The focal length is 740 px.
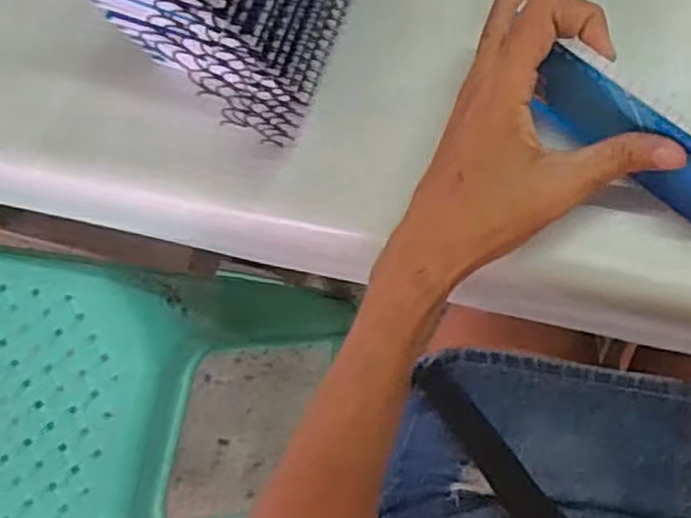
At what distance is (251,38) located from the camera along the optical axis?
0.33m

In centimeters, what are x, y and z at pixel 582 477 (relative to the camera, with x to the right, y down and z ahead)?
(16.2, 14.6, 49.2)

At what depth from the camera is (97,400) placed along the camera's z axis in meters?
0.66

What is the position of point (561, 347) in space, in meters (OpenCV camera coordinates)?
(0.175, 0.070, 0.579)

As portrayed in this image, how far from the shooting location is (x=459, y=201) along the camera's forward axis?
1.033ft

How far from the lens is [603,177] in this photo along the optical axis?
305mm

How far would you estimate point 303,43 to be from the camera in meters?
0.38

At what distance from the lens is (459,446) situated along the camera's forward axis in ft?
1.70

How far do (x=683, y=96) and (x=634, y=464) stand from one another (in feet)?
0.86

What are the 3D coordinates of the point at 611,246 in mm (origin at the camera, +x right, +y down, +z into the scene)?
(134, -7, 355)

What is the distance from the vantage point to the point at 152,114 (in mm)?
403

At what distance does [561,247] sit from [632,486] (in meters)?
0.22

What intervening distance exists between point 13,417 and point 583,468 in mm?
454

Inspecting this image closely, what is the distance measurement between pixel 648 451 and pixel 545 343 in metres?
0.12

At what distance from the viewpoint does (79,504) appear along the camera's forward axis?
25.89 inches

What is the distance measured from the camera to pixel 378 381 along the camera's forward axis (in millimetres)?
327
